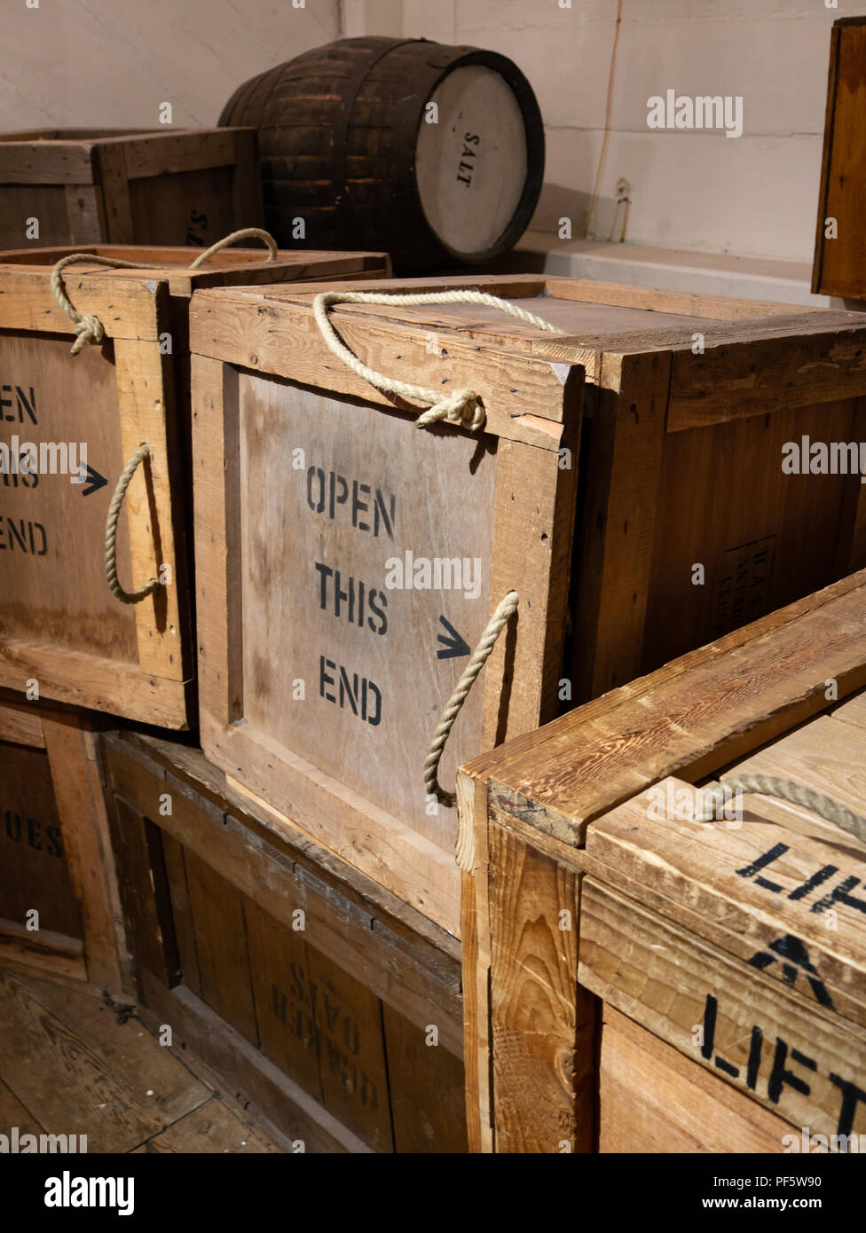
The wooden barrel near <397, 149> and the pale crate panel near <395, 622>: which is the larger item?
Larger one: the wooden barrel.
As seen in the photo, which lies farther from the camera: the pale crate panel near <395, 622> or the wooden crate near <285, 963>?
The wooden crate is further.
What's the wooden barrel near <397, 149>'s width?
Just about 0.55 m.
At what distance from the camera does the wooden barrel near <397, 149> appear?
It's about 3.33 m away.
